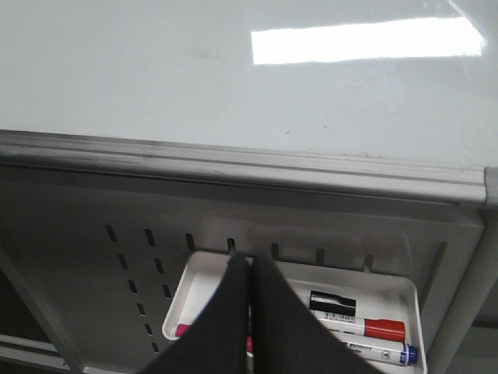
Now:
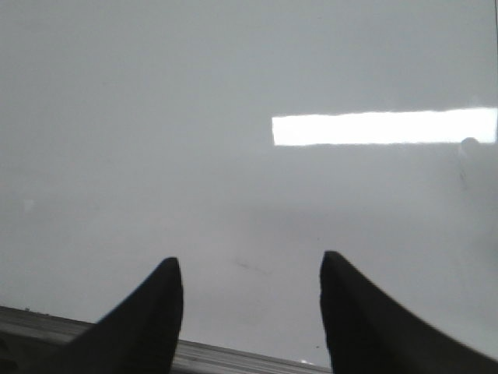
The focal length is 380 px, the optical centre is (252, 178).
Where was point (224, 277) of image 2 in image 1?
[178, 70]
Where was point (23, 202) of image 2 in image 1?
out of view
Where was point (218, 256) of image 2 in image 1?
[170, 47]
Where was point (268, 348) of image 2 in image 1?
[228, 139]
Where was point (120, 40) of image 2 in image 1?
out of view
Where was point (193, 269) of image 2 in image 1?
[141, 63]
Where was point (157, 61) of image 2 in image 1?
out of view
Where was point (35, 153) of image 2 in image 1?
out of view
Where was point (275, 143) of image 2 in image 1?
out of view
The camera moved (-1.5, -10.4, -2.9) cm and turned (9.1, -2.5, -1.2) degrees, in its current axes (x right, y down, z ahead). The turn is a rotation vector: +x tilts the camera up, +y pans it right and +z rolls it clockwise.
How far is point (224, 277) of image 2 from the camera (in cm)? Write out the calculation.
In image 1: (178, 70)
Lens distortion: small
With the camera's turn undone = (178, 70) rotated by (-9.1, 2.5, 1.2) degrees = (199, 132)
Disparity in y = 132 - 277 = -145 px
Pixels from centre = 132 - 178 = -46 px
Depth = (focal length * move down - pixels from centre * move ahead) / disparity = (380 * (-10.4) - (-46) * (-2.9)) / (-145) = (-3952 - 133.4) / (-145) = -4085.4 / (-145) = 28.2 cm
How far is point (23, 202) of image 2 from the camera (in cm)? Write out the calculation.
In image 1: out of view, so can't triangulate
Estimated depth ≈ 33.7 cm
